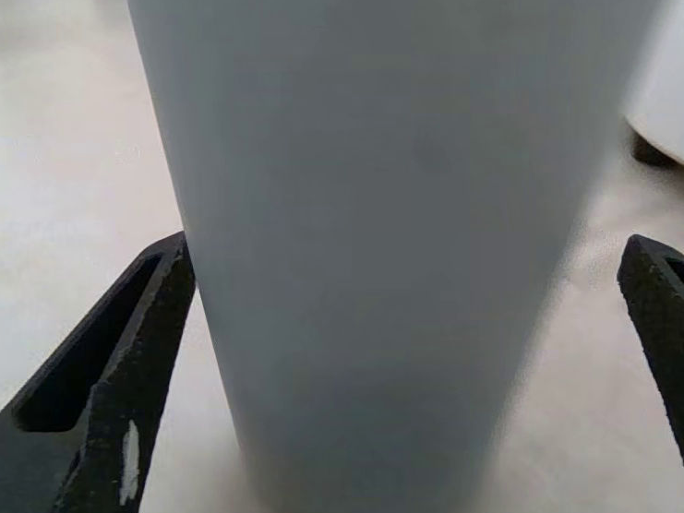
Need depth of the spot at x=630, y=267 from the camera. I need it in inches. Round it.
5 in
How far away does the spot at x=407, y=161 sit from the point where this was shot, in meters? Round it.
0.07 m
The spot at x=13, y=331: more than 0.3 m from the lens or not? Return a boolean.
false
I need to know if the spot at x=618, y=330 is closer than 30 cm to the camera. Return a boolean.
true
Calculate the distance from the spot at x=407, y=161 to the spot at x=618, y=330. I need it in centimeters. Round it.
14 cm
